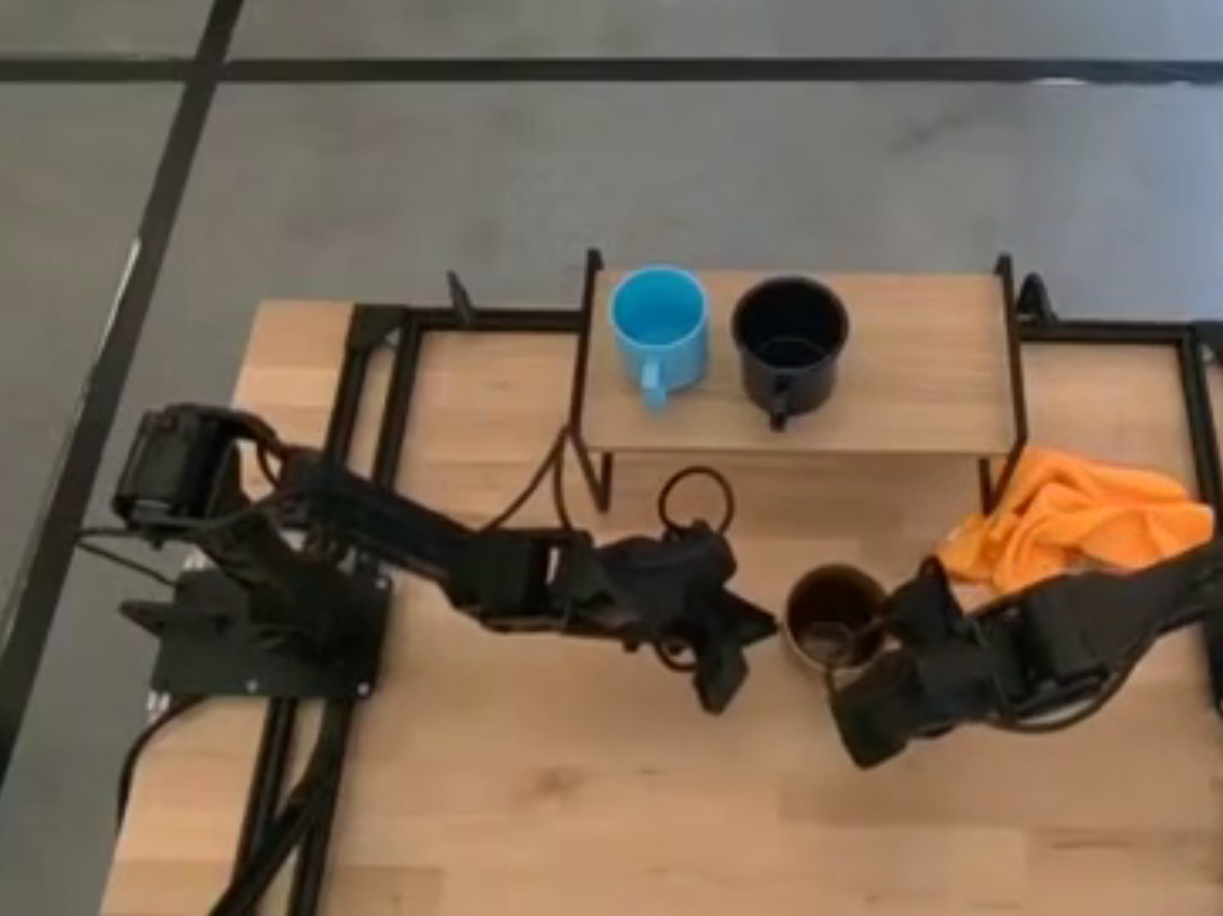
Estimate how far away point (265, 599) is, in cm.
88.1
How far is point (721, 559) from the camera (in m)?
0.88
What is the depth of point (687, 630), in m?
0.91
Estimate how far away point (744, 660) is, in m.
0.87
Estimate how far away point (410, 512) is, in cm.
76.2
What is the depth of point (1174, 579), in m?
0.69
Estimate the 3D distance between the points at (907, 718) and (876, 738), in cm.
9.9
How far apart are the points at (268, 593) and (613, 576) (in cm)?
29.7
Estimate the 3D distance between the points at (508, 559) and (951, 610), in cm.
34.4
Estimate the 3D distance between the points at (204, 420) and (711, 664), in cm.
40.6
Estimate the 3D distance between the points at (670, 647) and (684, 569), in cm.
7.9
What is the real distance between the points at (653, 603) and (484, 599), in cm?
12.7
